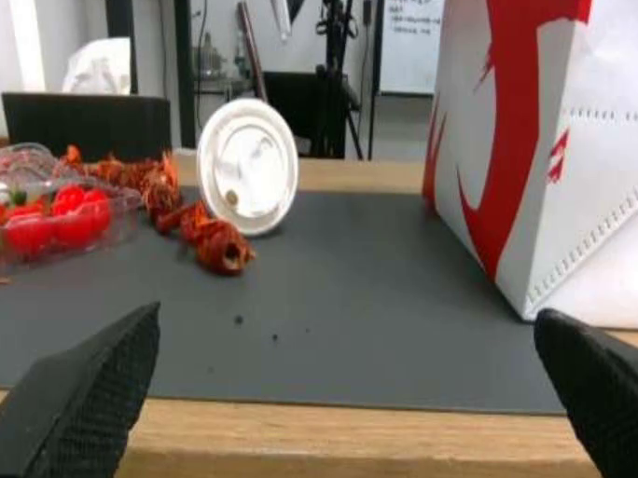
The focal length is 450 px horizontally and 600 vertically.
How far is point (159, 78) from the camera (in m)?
1.21
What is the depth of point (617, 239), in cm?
26.8
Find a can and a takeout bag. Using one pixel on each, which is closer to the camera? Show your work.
Can: at (248, 163), depth ≈ 40.0 cm
Takeout bag: at (590, 168), depth ≈ 25.7 cm
Comparison: 25.7 < 40.0
Answer: takeout bag
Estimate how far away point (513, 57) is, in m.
0.29
